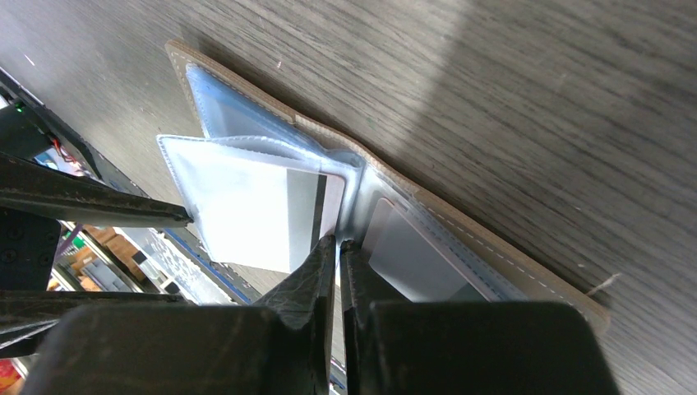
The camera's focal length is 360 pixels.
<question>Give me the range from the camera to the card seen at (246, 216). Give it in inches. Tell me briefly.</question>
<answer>The estimated depth of the card seen at (246, 216) from the camera is 5.4 in.</answer>
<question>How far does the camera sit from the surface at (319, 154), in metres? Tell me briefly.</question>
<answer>The z-distance from the camera to the surface at (319, 154) is 0.109 m.</answer>
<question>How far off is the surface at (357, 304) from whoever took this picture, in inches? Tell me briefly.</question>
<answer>The z-distance from the camera to the surface at (357, 304) is 3.1 in.</answer>
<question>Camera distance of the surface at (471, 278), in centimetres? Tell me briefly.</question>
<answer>Along the camera's viewing axis, the surface at (471, 278) is 9.8 cm out.</answer>
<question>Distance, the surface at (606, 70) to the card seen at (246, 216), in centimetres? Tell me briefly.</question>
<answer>The distance of the surface at (606, 70) from the card seen at (246, 216) is about 11.7 cm.</answer>
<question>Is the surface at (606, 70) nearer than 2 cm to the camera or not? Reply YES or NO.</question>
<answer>NO</answer>
